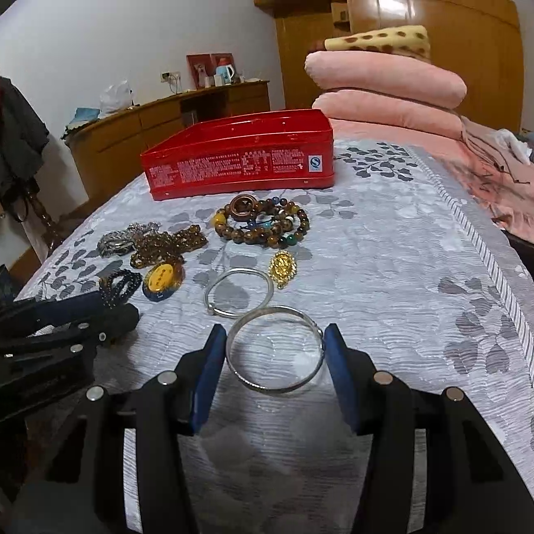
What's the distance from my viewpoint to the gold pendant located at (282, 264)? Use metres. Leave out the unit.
0.181
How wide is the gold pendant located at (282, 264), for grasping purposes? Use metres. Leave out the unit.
0.022
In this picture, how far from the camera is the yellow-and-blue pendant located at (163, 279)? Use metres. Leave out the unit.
0.179
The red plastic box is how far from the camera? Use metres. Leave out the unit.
0.254
